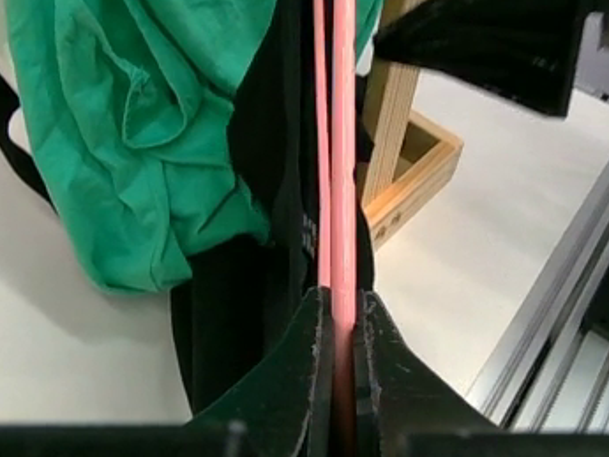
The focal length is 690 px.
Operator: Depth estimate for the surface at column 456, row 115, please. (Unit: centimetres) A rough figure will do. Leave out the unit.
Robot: 74
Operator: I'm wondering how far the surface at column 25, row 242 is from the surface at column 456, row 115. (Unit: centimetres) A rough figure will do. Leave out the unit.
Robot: 45
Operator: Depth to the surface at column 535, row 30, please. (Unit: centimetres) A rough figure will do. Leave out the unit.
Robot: 23
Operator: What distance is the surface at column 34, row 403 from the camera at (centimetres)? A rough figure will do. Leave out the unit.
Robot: 49
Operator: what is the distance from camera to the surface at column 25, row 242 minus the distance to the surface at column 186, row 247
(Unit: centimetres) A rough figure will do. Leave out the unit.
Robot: 10
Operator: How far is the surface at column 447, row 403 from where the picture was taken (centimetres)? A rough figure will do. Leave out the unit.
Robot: 8
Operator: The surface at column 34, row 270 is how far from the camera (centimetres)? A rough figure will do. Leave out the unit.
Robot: 56
